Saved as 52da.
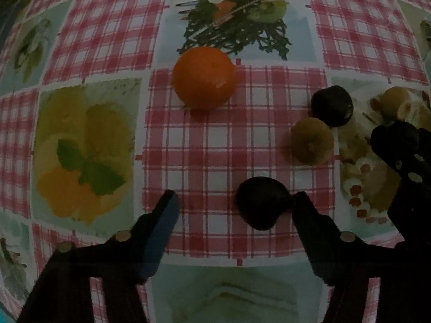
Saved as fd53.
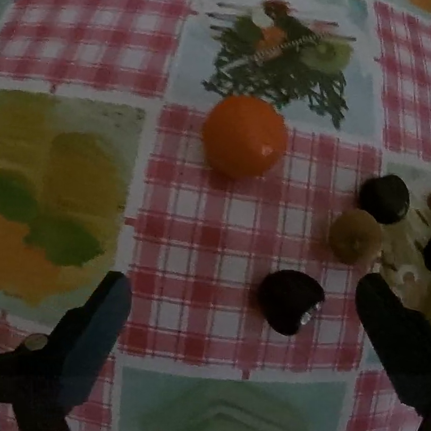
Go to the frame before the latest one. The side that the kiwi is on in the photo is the right.
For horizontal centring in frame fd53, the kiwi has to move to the left.
